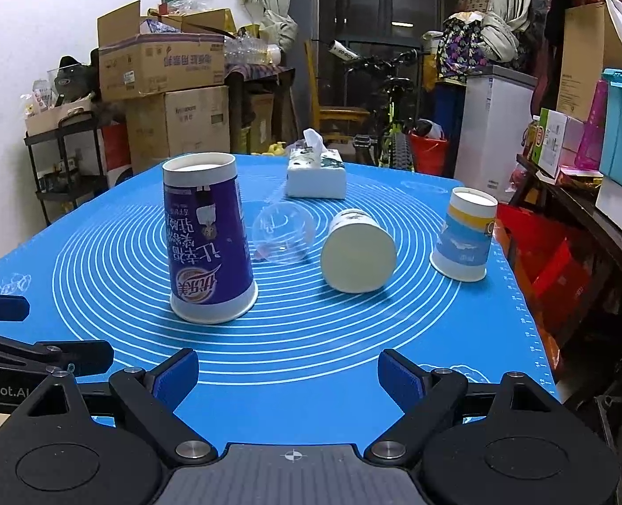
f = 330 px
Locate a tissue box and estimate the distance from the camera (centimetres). (x=316, y=175), 48.9 centimetres
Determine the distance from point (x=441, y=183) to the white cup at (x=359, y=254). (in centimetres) 44.1
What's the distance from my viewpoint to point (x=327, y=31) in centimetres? 228.7
